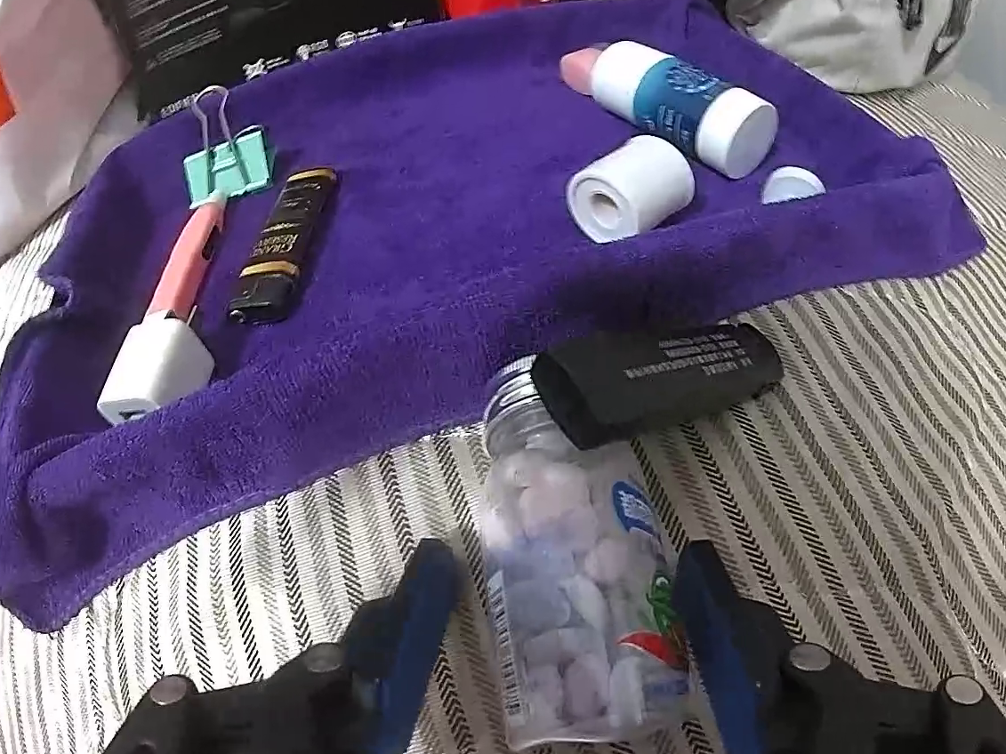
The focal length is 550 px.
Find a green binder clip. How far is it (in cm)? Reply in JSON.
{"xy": [235, 167], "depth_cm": 19.0}
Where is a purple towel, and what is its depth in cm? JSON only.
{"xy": [452, 263], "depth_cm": 17.0}
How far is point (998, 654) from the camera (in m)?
0.103
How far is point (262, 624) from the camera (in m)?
0.114
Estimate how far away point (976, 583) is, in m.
0.115
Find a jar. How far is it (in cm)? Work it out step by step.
Position in the image: (571, 536)
Edges: (484, 562), (661, 536)
Size in the image = √((661 − 484)² + (562 − 536)²) = 179 px
Physical size ≈ 3.5 cm
Distance from the camera = focal length × physical size / size in the image = 550 × 3.5 / 179 = 10.8 cm
